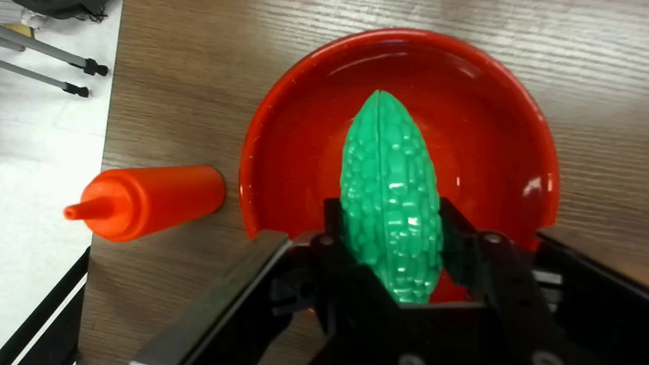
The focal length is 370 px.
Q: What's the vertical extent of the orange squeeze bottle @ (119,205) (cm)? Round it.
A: 11
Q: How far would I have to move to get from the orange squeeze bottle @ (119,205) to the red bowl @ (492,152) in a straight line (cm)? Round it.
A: 20
